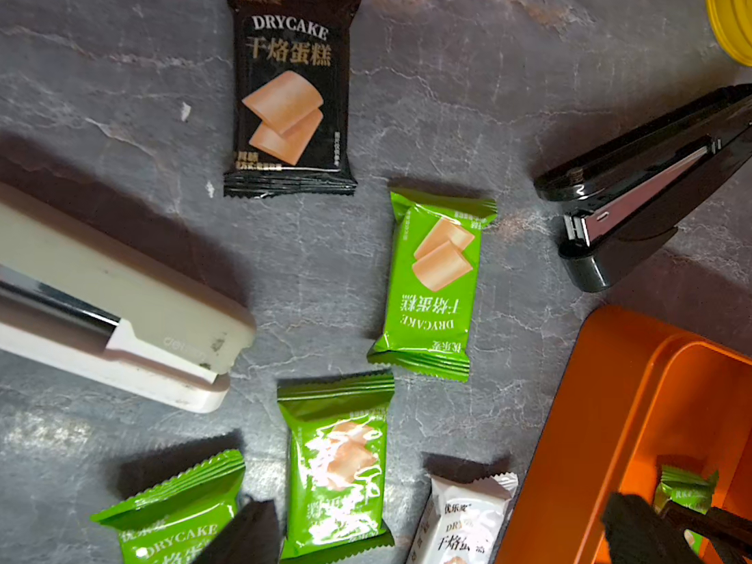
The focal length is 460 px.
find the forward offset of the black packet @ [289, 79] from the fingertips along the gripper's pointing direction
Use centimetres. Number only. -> 12.8
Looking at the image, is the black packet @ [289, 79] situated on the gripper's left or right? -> left
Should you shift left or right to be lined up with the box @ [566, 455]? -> right
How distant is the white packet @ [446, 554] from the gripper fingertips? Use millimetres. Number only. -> 174
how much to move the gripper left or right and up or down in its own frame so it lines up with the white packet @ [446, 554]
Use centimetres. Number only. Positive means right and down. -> 0.1, 15.0
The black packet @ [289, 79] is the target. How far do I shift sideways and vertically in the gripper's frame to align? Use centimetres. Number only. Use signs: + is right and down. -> -6.0, -6.5
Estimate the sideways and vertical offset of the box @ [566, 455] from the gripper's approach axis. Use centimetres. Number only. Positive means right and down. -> 6.6, 11.4
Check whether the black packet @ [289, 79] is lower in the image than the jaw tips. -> no
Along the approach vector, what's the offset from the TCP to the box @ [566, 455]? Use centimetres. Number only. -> 11.6
